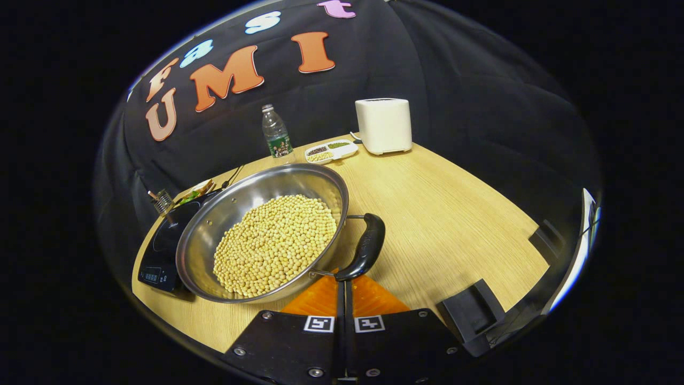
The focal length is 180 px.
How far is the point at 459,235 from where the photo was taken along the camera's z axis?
0.18 metres

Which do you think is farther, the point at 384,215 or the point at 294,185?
the point at 294,185

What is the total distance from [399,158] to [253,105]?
627 mm

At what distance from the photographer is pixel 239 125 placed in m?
0.57

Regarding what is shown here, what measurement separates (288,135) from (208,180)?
1.302ft

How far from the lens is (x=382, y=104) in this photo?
0.32 metres

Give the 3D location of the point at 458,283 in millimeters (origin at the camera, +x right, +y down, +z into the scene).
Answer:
(121, 102, 124)

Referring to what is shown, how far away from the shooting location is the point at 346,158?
1.463 feet

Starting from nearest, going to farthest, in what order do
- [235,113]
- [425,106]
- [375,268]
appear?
[375,268] < [235,113] < [425,106]

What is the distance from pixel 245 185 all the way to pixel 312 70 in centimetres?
63.0

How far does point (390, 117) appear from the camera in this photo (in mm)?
341

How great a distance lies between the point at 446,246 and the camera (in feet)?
0.55

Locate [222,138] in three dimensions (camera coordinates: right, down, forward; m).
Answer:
(-0.531, -0.292, 0.574)

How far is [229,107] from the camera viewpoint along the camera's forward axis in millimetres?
507

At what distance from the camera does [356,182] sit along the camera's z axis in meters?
0.33

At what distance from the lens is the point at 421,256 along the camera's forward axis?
16.8 cm

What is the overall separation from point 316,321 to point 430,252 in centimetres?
15.9

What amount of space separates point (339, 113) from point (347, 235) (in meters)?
0.64

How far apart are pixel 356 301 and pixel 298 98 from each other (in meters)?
0.76

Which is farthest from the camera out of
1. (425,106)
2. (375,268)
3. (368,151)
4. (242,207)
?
(425,106)

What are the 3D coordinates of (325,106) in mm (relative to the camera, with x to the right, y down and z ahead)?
(-72, -437, 632)

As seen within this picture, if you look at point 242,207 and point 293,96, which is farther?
point 293,96

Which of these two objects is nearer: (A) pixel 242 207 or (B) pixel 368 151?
(A) pixel 242 207
